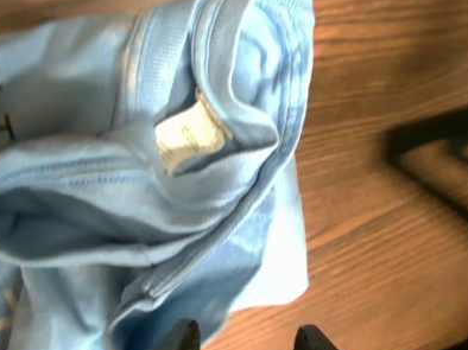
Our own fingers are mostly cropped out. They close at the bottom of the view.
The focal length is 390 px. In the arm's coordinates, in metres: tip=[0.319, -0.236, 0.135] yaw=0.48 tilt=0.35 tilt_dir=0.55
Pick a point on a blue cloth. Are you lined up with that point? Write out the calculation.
Blue cloth: at (59, 241)
Where the gripper would land: (176, 194)
Error right in the picture ≈ -0.050 m
Error up in the picture ≈ -0.014 m
Picture right, in the arm's axes = (cos(yaw), sin(yaw)) = (cos(0.48), sin(0.48)) = (0.887, 0.462)
Picture up, in the arm's axes = (-sin(yaw), cos(yaw)) = (-0.462, 0.887)
Move = error right × picture right + error up × picture up = -0.050 × (0.887, 0.462) + (-0.014) × (-0.462, 0.887) = (-0.038, -0.036) m
Goal = tip + move = (0.319, -0.236) + (-0.038, -0.036) = (0.281, -0.272) m
Length of the move = √((-0.038)² + (-0.036)²) = 0.052 m
Lined up (within 0.02 m)? 0.052 ≥ 0.02, so no
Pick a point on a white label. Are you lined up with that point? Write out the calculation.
White label: at (191, 134)
Where the gripper would land: (176, 194)
Error right in the picture ≈ 0.012 m
Error up in the picture ≈ 0.022 m
Picture right, in the arm's axes = (cos(yaw), sin(yaw)) = (cos(0.48), sin(0.48)) = (0.887, 0.462)
Picture up, in the arm's axes = (-sin(yaw), cos(yaw)) = (-0.462, 0.887)
Move = error right × picture right + error up × picture up = 0.012 × (0.887, 0.462) + 0.022 × (-0.462, 0.887) = (0.000, 0.025) m
Goal = tip + move = (0.319, -0.236) + (0.000, 0.025) = (0.319, -0.211) m
Length of the move = √(0.000² + 0.025²) = 0.025 m
Lined up (within 0.02 m)? 0.025 ≥ 0.02, so no
